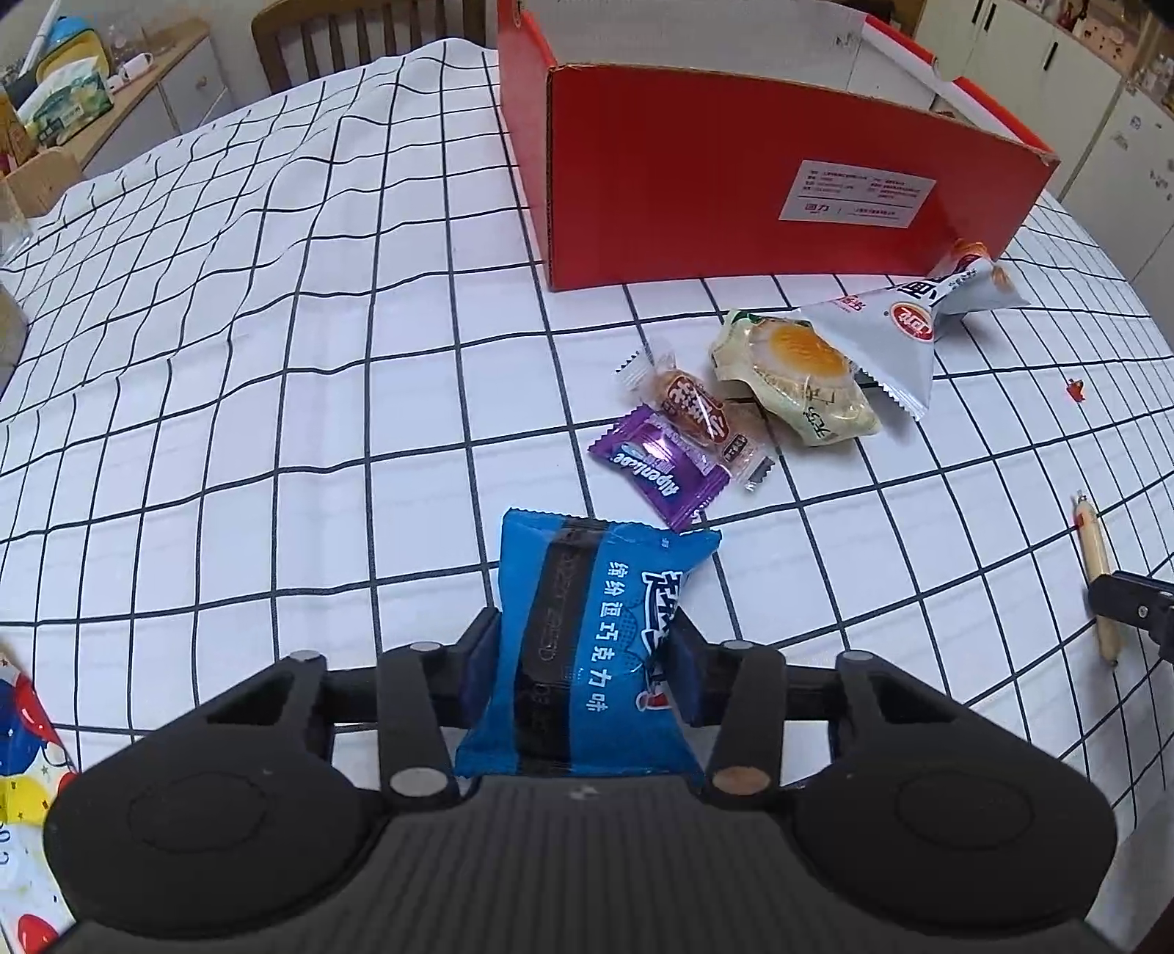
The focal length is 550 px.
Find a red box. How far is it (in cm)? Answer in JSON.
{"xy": [654, 173], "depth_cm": 17.7}
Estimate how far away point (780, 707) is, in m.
0.077
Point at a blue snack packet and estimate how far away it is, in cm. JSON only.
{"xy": [588, 591], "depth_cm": 13.6}
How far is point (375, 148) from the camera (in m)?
0.289
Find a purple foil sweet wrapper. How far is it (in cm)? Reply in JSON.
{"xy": [679, 478], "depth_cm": 18.5}
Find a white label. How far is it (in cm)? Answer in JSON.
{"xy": [829, 190], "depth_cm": 19.0}
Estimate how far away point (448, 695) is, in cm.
9.6
